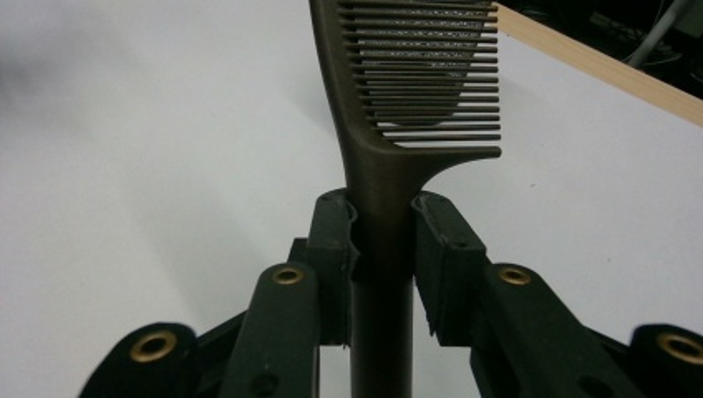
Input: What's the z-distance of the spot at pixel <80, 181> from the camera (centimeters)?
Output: 23.4
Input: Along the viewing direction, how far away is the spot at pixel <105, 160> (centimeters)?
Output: 24.6
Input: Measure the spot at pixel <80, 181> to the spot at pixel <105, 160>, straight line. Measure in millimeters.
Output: 21
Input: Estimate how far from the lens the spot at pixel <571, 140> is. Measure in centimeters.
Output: 28.1
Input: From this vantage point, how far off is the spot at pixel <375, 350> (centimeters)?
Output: 9.4
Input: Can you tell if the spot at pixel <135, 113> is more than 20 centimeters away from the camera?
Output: Yes.
